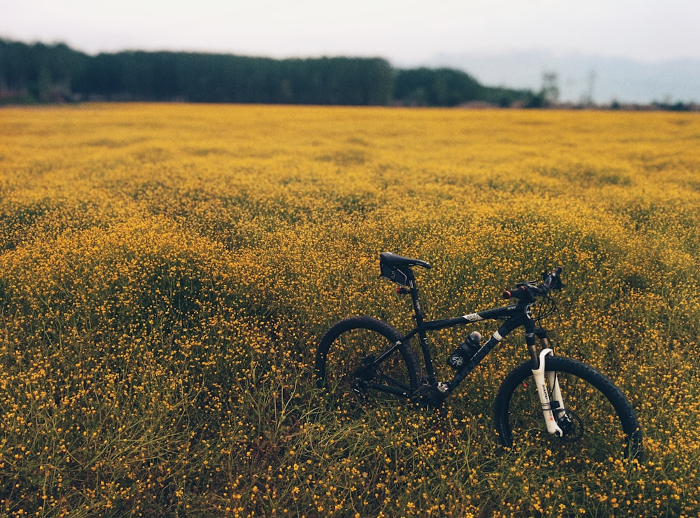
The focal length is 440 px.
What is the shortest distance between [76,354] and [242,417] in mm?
1793

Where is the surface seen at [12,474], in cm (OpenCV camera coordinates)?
(-234, 149, 307)

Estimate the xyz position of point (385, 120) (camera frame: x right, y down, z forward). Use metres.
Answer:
(2.65, -10.38, 33.31)

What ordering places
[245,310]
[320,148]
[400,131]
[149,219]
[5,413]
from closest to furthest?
[5,413] → [245,310] → [149,219] → [320,148] → [400,131]

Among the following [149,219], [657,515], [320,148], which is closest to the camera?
[657,515]

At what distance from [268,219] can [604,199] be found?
7.05 meters

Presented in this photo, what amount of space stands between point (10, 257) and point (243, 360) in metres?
3.82

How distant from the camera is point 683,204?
8836 mm

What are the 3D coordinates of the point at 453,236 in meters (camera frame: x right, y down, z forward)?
(1.49, -0.33, 6.38)

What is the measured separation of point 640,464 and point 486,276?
2.60 m

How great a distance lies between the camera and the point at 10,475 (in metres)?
3.05

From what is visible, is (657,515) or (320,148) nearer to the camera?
(657,515)

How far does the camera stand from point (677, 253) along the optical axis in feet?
20.3

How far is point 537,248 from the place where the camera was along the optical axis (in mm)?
6012

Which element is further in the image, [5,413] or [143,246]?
[143,246]

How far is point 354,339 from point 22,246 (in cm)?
560

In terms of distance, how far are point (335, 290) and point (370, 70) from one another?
268 ft

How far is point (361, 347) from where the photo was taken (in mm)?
4250

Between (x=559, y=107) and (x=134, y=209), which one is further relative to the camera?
(x=559, y=107)

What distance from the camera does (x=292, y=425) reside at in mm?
3711

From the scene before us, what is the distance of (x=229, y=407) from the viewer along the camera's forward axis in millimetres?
3779

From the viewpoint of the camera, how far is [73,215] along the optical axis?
7.98m

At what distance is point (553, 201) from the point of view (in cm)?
847
